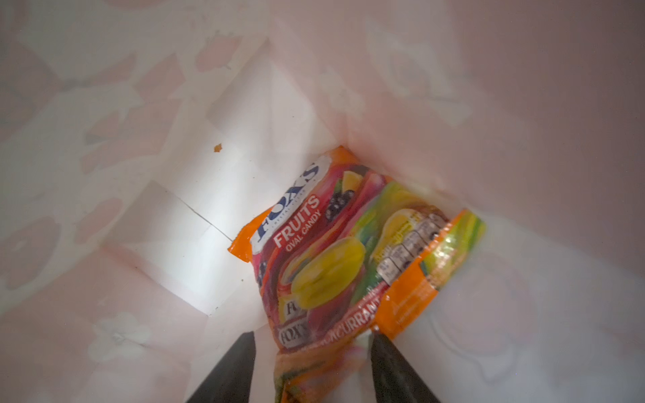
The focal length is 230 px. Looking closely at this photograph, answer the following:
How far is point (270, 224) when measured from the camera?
150 millimetres

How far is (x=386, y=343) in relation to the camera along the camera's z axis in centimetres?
8.3

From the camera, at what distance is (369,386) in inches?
3.82

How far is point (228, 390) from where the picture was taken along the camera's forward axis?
0.065 meters
